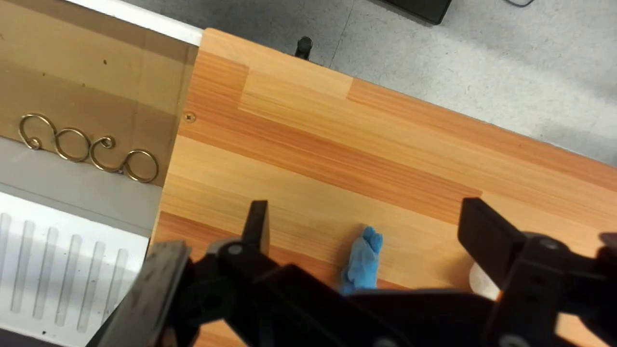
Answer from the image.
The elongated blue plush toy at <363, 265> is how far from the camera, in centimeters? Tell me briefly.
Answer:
26.9 centimeters or so.
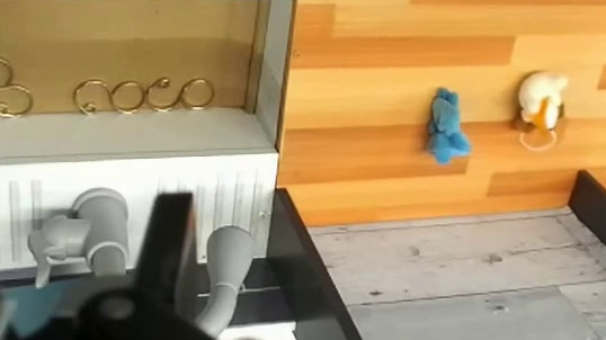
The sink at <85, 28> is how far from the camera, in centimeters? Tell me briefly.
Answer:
74.0 centimeters or so.
